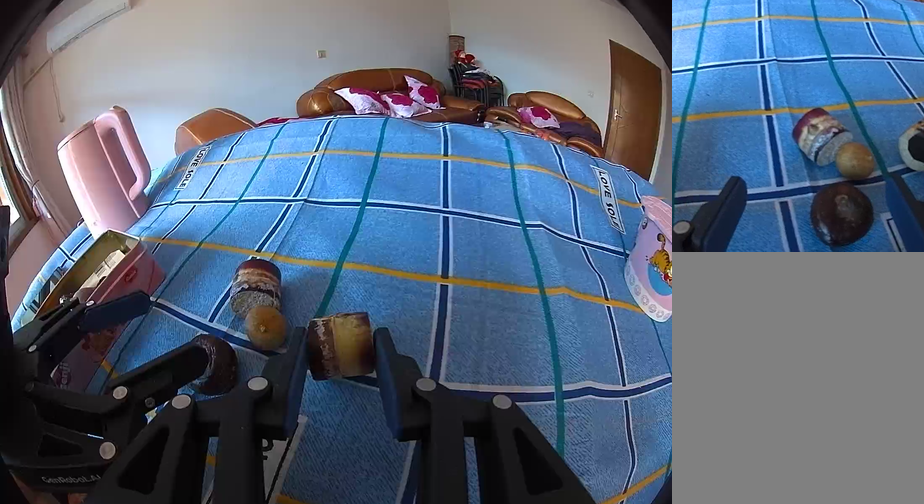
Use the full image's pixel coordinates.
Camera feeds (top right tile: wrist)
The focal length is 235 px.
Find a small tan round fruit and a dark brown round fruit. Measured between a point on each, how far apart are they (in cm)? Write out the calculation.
Small tan round fruit: at (854, 160), depth: about 15.2 cm
Dark brown round fruit: at (842, 218), depth: about 11.9 cm
Difference in the image plane: about 2.9 cm
Depth difference = 15.2 - 11.9 = 3.3 cm
Total distance = sqrt(difference in the image plane^2 + depth difference^2) = sqrt(2.9^2 + 3.3^2) = 4.4 cm
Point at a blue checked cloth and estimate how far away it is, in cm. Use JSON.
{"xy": [731, 103], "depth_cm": 20.6}
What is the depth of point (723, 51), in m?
0.254
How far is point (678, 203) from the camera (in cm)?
13.0
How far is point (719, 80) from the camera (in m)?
0.228
